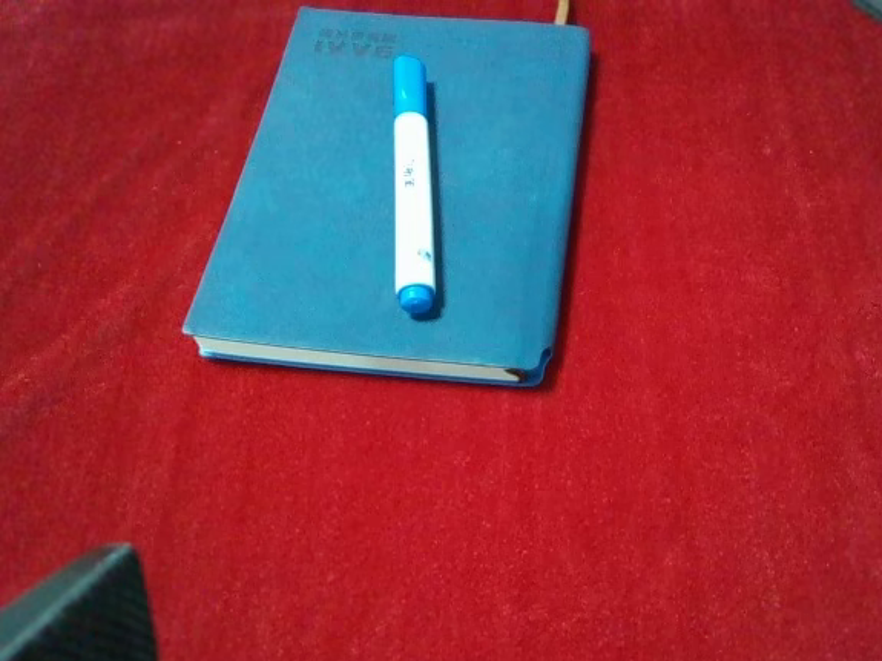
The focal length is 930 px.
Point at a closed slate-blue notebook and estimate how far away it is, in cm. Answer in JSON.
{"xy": [322, 247], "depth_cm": 40.4}
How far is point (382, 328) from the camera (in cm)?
38.1
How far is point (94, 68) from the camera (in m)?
0.490
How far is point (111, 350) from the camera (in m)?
0.398
